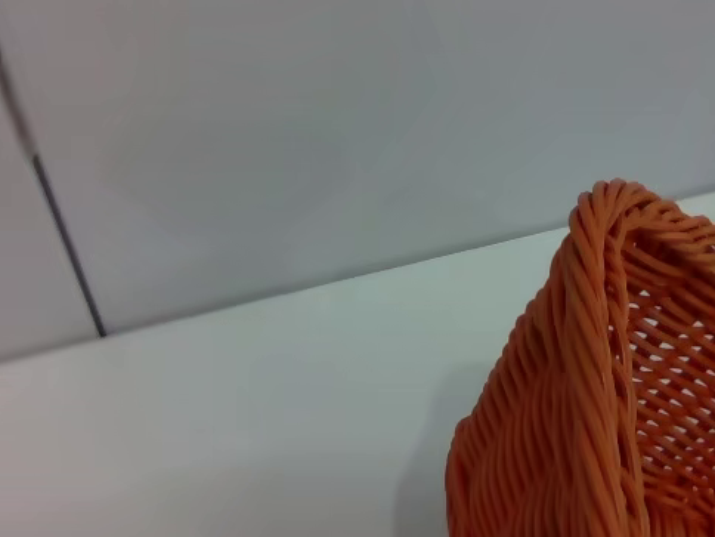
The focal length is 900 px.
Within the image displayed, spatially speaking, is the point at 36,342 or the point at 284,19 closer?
the point at 284,19

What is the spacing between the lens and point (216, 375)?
1.435ft

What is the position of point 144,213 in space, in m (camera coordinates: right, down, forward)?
(-0.098, -0.025, 0.416)

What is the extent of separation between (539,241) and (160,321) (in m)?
0.208

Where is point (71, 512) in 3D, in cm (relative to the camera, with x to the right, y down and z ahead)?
(-12.2, 10.4, 39.0)

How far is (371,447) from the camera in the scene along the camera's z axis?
406 mm

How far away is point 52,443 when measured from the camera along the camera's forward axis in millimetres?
414

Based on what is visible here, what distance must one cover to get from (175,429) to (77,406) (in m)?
0.050

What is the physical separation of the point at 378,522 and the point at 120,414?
0.433ft

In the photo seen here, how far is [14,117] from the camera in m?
0.360

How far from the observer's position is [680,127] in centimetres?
47.9

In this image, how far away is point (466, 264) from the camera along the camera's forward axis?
1.580 ft

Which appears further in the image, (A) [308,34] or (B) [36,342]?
(B) [36,342]

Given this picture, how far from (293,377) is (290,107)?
12.9 cm

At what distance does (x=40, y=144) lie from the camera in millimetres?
373

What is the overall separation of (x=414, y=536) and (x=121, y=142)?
0.677 feet

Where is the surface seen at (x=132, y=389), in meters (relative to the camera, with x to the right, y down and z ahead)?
(-0.107, 0.058, 0.433)

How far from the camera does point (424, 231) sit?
480mm

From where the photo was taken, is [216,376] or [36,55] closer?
[36,55]

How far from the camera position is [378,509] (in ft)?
1.265

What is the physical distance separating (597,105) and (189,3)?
0.210 metres
